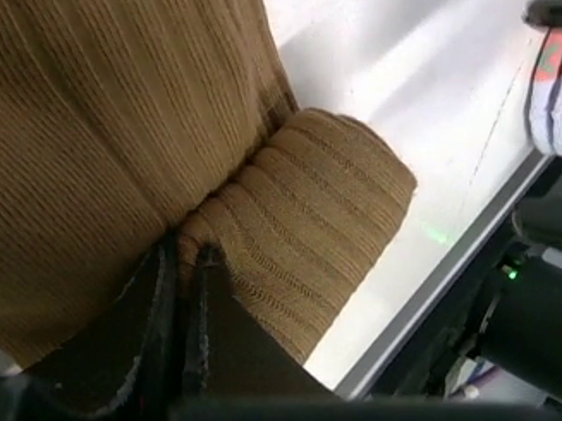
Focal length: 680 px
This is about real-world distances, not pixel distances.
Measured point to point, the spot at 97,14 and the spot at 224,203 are 5.6cm apart.
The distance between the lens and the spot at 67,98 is 10.5cm.
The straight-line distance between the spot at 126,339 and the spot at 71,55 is 4.5cm.
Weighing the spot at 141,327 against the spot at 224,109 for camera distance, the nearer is the spot at 141,327.
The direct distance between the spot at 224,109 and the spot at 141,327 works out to 5.5cm.
